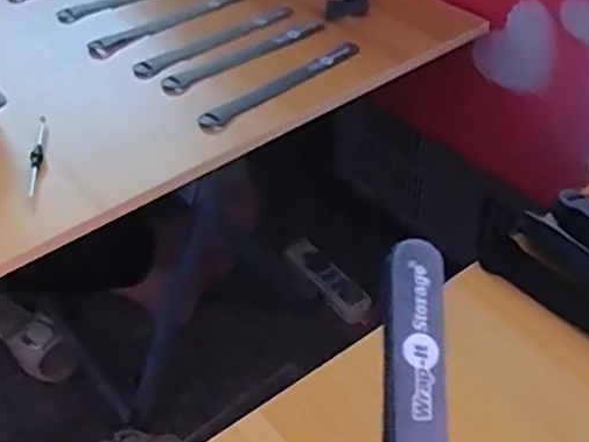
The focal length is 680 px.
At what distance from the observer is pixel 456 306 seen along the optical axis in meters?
0.50

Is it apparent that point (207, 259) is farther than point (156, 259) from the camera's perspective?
Yes

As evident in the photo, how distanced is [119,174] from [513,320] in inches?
13.30

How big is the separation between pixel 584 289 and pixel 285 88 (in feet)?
1.12

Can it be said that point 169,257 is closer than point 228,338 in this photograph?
Yes

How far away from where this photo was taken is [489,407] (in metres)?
0.44

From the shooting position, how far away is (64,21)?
0.80m

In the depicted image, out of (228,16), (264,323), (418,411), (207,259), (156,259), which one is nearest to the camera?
(418,411)

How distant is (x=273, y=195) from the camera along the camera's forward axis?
3.975 ft

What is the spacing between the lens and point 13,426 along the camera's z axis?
39.90 inches

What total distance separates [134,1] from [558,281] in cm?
61.2

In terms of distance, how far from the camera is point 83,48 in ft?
2.47

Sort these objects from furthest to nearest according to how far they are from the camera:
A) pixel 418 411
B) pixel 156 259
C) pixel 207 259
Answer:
pixel 207 259 → pixel 156 259 → pixel 418 411

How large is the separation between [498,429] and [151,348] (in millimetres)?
723

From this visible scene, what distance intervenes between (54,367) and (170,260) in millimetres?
254

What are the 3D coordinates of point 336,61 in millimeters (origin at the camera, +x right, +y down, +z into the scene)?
(45, -170, 730)

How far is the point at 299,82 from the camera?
69.0 cm

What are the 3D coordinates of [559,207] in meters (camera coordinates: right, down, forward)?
(0.217, -0.011, 0.557)

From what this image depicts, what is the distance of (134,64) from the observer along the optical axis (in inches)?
28.83

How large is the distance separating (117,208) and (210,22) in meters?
0.35

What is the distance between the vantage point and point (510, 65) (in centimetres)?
84.7

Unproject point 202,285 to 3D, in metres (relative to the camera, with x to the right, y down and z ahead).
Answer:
(-0.157, 0.110, 1.153)

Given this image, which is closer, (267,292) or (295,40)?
(295,40)
